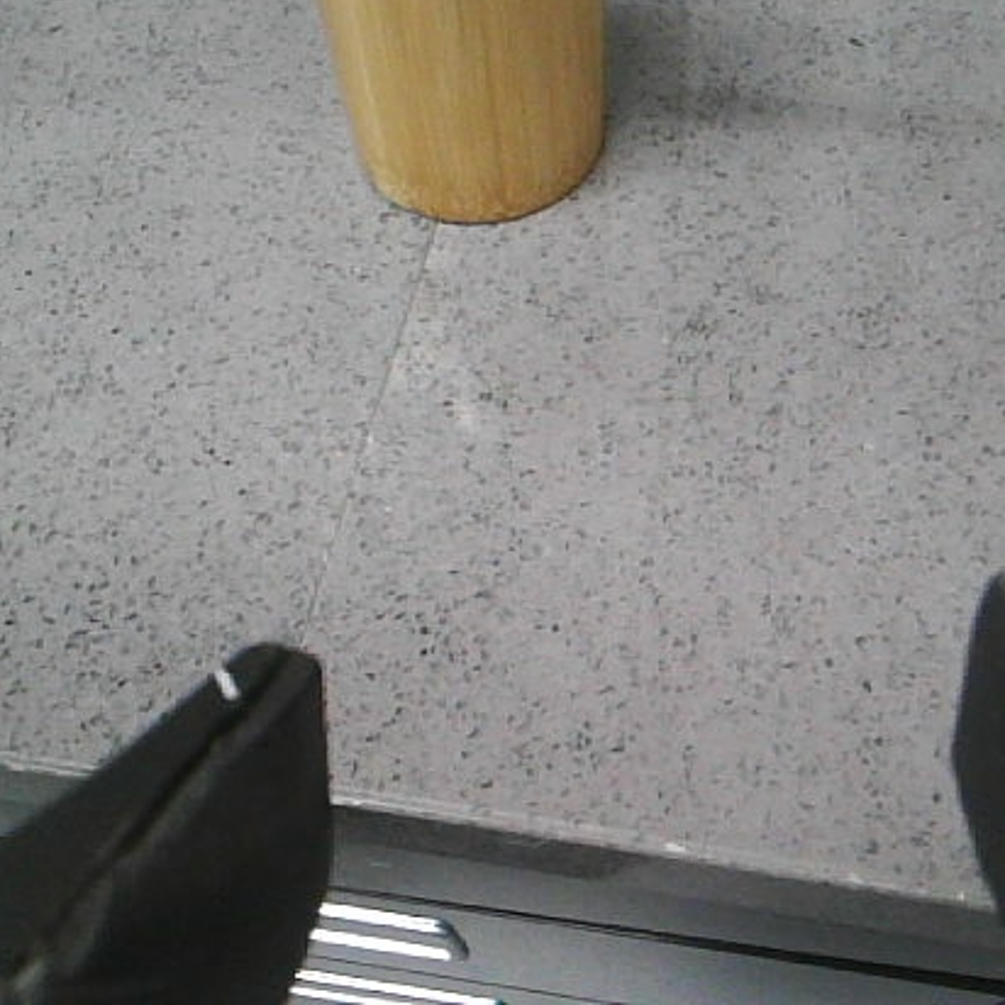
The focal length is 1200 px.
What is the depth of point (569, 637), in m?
0.293
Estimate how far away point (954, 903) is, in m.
0.258
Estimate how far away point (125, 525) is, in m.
0.313
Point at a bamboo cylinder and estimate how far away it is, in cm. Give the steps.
Pixel: (467, 18)
Opposite edges: (327, 29), (603, 27)
Size in pixels = √((603 - 327)² + (29 - 27)²) = 276 px
Real size ≈ 7.6 cm
Depth = focal length · real size / size in pixels = 1200 · 7.6 / 276 = 33.0 cm
